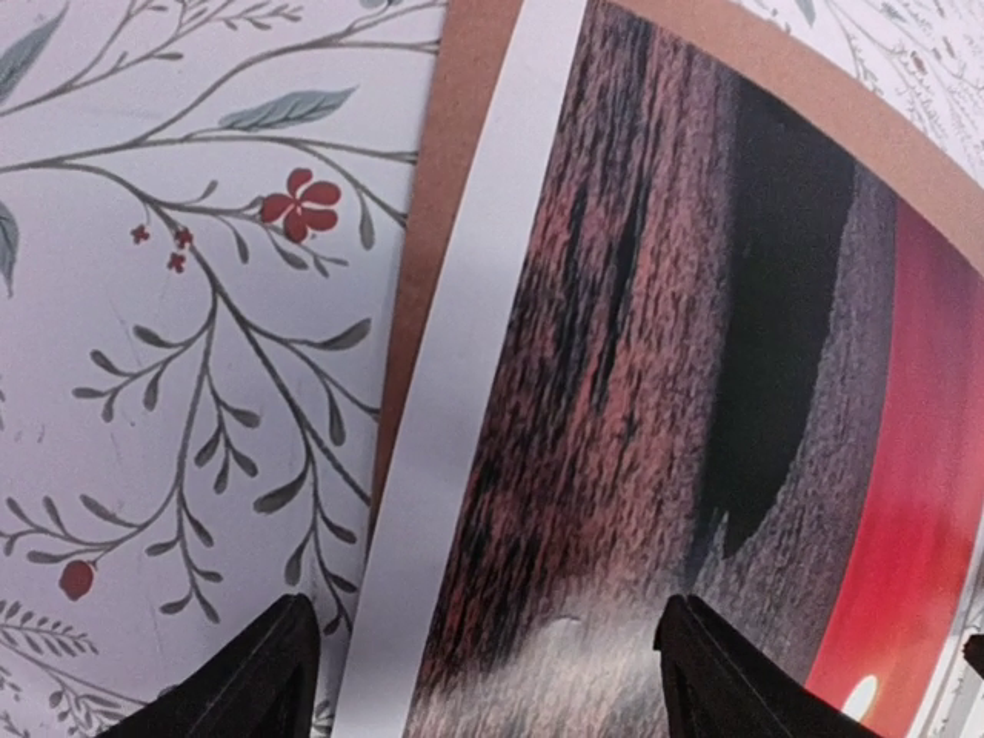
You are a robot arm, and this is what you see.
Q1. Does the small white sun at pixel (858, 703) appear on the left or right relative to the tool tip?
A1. right

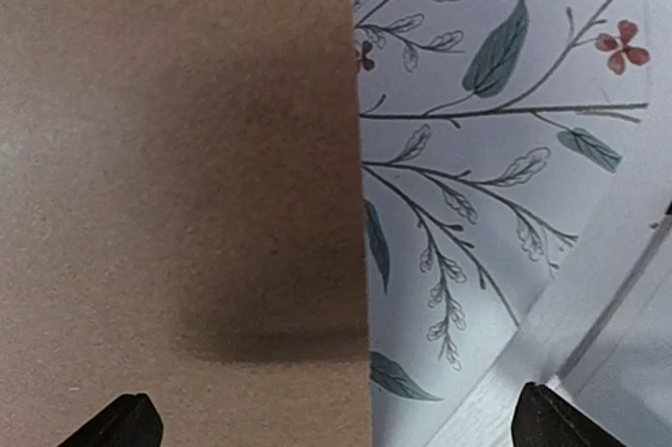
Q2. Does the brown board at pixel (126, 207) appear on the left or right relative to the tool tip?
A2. left

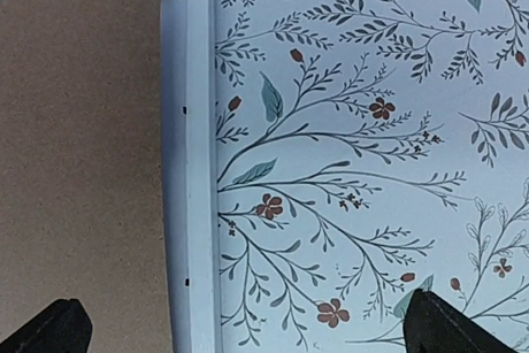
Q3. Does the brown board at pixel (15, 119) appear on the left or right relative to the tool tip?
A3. left

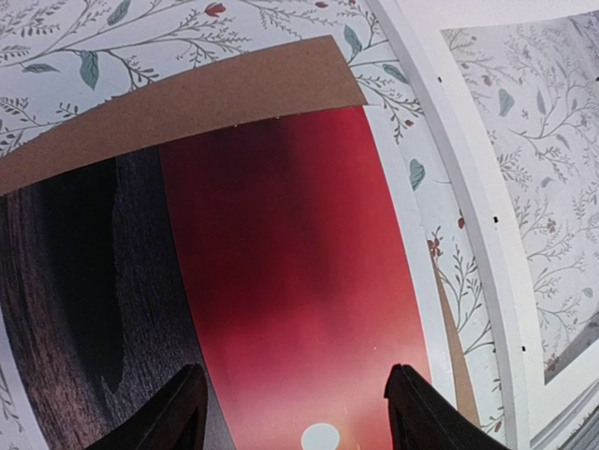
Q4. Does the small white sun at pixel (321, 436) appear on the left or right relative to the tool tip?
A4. right

